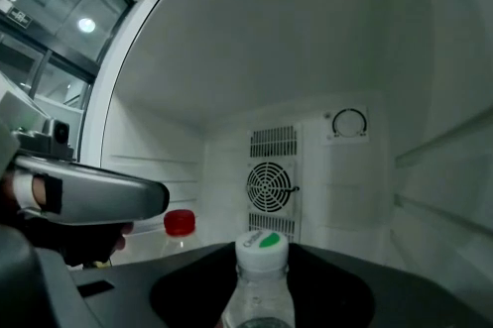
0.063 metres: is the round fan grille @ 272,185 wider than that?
yes
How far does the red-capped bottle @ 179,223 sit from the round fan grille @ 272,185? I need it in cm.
Close to 14.0 centimetres.
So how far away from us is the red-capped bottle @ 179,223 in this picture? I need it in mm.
That's 126 millimetres.
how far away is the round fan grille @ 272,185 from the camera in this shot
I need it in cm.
About 22.7 centimetres.
